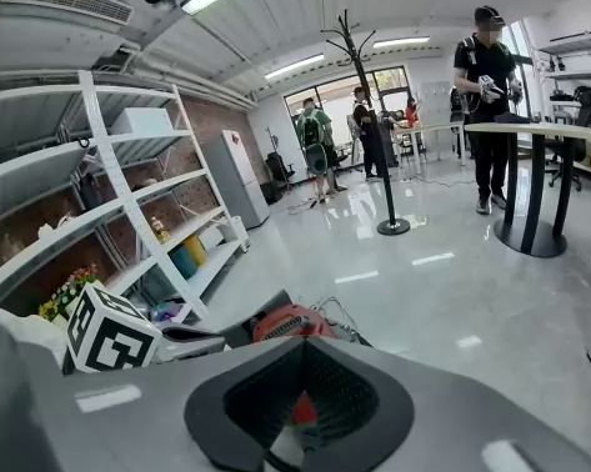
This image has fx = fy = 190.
Depth-wise, pixel (309, 187) or pixel (239, 282): which comes first?
Answer:
pixel (239, 282)
Who's farther from the camera here, pixel (335, 285) or pixel (324, 254)?
Answer:
pixel (324, 254)
Tell me which of pixel (411, 224) and pixel (392, 342) sits nearer to the lens.
Answer:
pixel (392, 342)
I'd like the distance from the camera to pixel (339, 104). [feet]
Answer:
14.1
